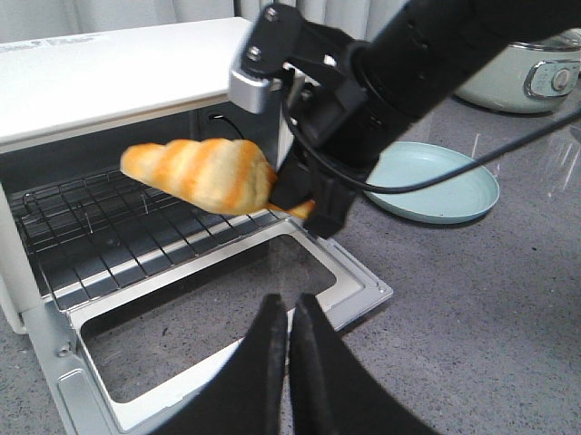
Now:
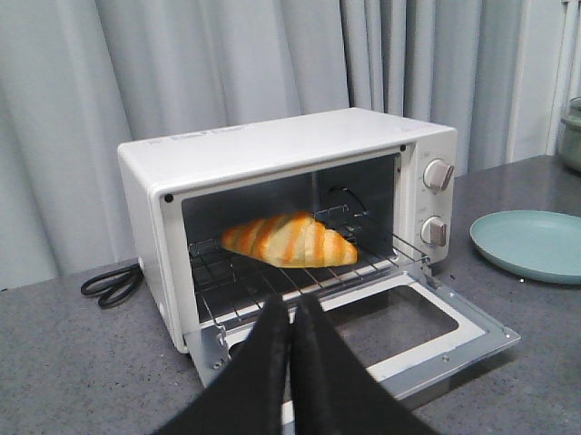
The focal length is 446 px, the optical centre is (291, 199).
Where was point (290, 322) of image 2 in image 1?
on the gripper
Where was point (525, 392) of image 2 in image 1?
[392, 345]
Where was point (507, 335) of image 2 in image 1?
[381, 290]
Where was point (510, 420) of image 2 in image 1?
[378, 376]
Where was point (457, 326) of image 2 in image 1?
[334, 281]
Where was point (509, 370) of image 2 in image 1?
[380, 321]
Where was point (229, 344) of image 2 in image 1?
[78, 323]
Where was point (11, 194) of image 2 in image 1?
out of view
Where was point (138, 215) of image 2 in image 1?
out of view
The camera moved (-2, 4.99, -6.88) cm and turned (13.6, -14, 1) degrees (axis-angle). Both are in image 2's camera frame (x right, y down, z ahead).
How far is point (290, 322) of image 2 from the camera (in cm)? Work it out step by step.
In image 1: it moves with the camera, so can't triangulate
Depth by eye ≈ 9.7 cm
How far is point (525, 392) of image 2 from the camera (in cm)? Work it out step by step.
In image 1: (392, 345)
Lens distortion: small
Corrected for the turn = (392, 345) rotated by (-13.6, 14, -1) degrees = (542, 495)
Disparity in y = 495 - 392 = 103 px
Pixels from centre = 495 - 199 = 296 px
Depth = (focal length * move down - pixels from centre * move ahead) / disparity = (446 * 4.99 - 296 * (-6.88)) / 103 = (2225.54 - (-2036.48)) / 103 = 4262.02 / 103 = 41.4 cm
